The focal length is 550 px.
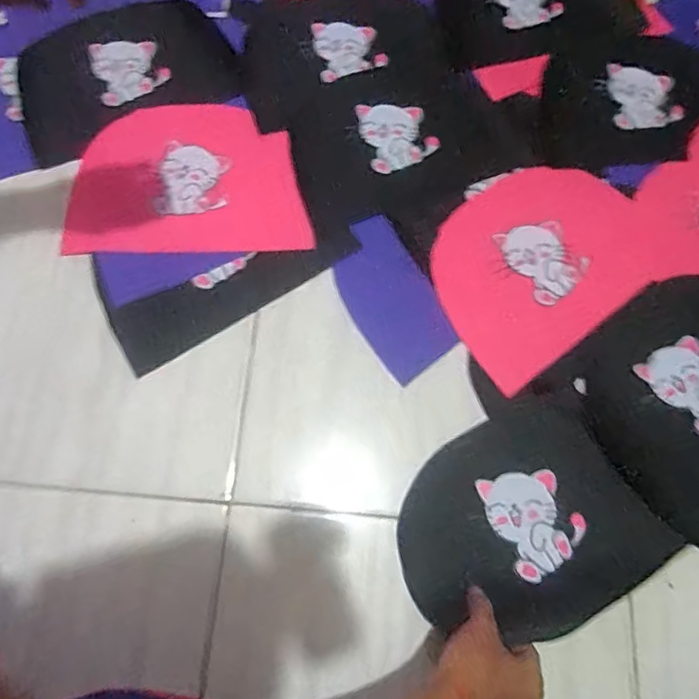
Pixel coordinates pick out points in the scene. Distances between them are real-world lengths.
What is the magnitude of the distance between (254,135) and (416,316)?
12.21 inches

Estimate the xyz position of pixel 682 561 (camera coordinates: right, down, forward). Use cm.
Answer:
(33.1, 21.0, 56.6)

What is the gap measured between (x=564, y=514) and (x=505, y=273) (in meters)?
0.270

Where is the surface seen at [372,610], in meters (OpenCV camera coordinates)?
(0.022, 0.250, 0.543)

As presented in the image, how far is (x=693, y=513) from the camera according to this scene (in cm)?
58.3

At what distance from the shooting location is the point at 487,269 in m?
0.650

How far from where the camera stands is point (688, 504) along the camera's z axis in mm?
586

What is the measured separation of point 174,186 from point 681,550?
26.70 inches

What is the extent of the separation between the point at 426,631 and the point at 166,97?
0.689 m

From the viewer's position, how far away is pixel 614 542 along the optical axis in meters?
0.559

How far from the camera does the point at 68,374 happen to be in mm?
593

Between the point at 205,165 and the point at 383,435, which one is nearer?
the point at 383,435

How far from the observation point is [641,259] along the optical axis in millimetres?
659

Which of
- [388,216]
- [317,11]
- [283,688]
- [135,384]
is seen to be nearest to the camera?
[283,688]

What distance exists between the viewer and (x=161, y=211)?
0.644m

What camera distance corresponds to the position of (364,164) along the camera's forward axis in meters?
0.680

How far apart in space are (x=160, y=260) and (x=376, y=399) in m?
0.295

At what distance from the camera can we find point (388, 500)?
573 mm

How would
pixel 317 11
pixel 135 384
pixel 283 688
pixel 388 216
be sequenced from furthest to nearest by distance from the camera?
pixel 317 11, pixel 388 216, pixel 135 384, pixel 283 688

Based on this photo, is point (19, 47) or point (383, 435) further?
point (19, 47)

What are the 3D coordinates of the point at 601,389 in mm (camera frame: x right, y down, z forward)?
(276, 43, 614)

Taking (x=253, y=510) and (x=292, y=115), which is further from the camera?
(x=292, y=115)

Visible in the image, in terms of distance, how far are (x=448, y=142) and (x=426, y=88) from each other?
0.090m
